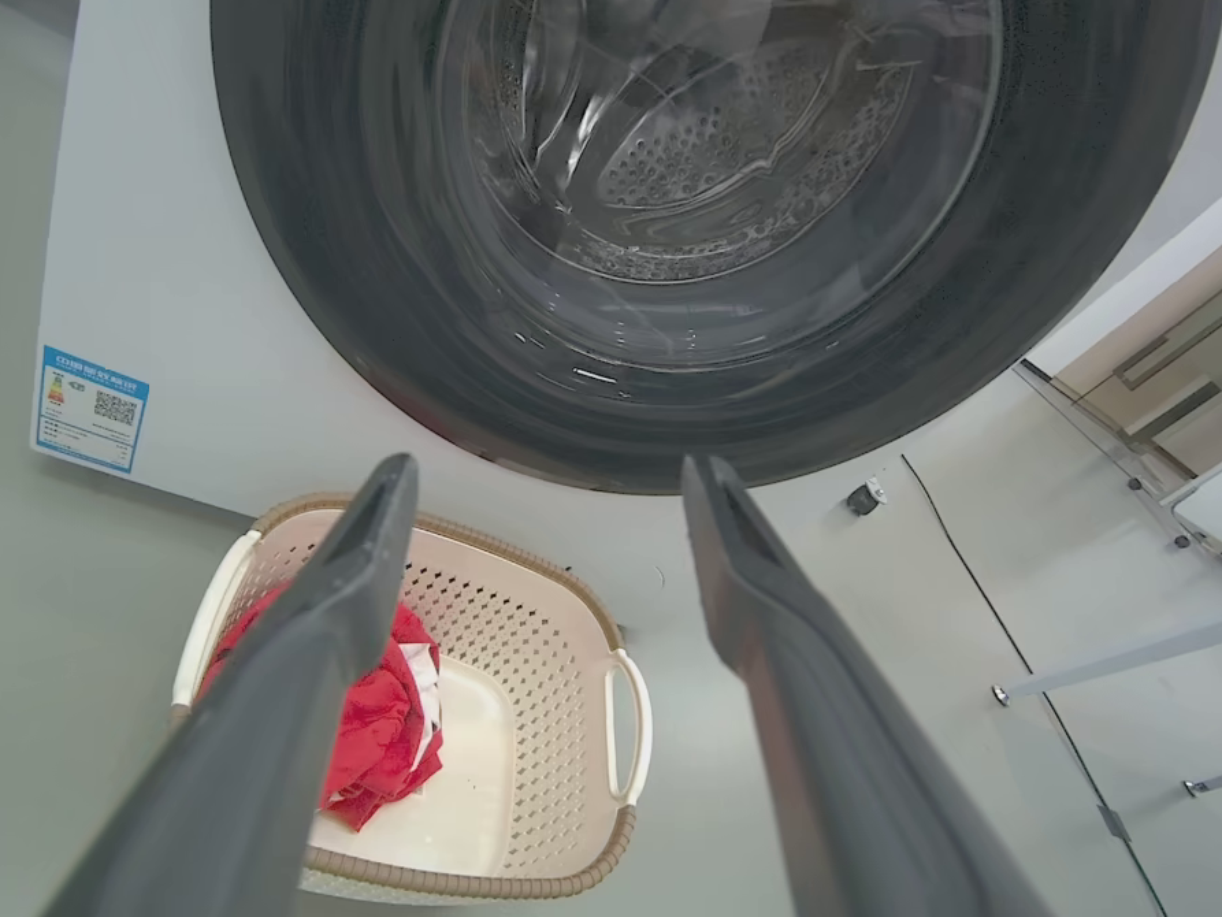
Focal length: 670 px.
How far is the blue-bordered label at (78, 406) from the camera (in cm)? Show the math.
Real size ≈ 7.6 cm
Endpoints: (38, 395), (139, 425)
Size in the image = √((139 - 38)² + (425 - 395)²) = 105 px
Depth = focal length · real size / size in the image = 670 · 7.6 / 105 = 48.5 cm
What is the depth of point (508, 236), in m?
0.422
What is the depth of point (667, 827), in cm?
62.5
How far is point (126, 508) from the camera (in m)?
0.550
